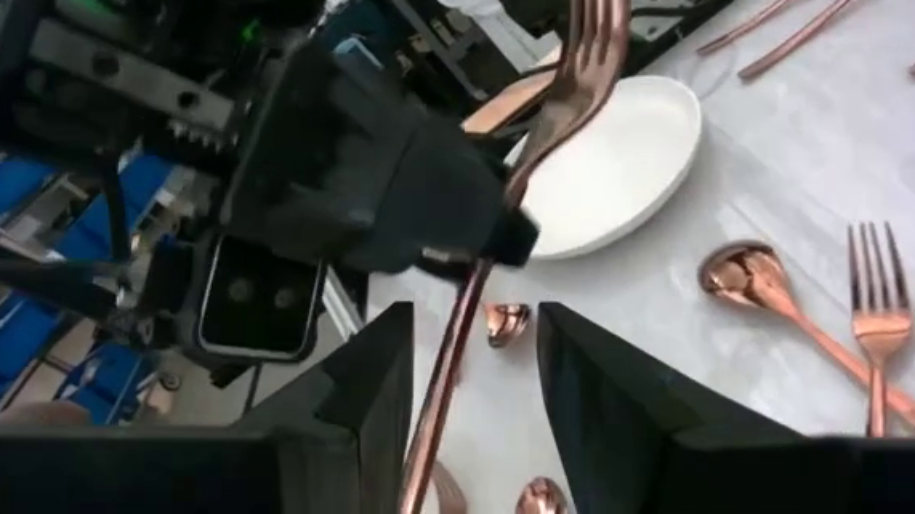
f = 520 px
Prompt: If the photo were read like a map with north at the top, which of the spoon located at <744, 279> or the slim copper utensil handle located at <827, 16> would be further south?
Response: the spoon

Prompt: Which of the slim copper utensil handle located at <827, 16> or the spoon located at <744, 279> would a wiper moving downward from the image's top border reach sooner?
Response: the slim copper utensil handle

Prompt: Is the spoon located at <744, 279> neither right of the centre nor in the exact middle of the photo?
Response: no

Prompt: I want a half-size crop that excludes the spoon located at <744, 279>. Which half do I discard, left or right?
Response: right

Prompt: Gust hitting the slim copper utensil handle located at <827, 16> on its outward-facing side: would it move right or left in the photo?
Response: left

